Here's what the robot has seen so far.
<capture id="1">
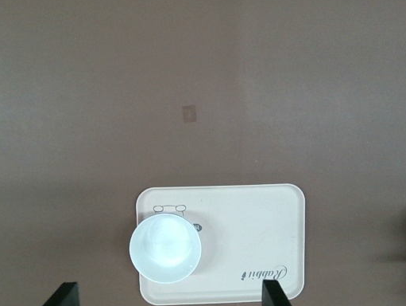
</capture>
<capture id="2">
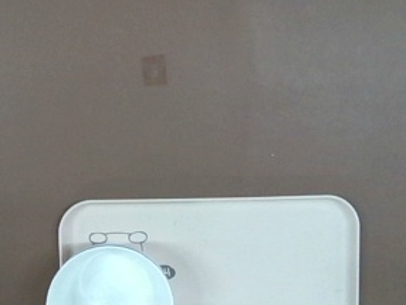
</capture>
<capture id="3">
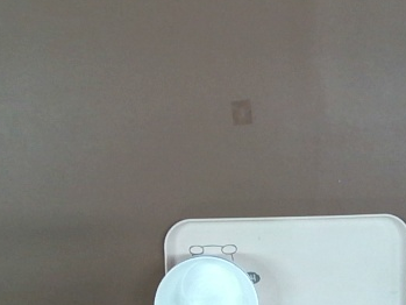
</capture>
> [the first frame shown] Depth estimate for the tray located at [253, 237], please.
22.3 inches.
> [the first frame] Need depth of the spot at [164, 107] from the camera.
21.7 inches.
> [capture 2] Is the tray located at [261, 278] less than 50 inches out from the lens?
Yes.
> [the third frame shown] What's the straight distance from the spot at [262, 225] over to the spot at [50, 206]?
10.5 inches.
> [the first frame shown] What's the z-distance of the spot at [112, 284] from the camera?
21.8 inches.
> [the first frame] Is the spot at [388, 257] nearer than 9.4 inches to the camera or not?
No.
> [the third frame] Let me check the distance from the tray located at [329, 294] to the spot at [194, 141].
10.1 inches.
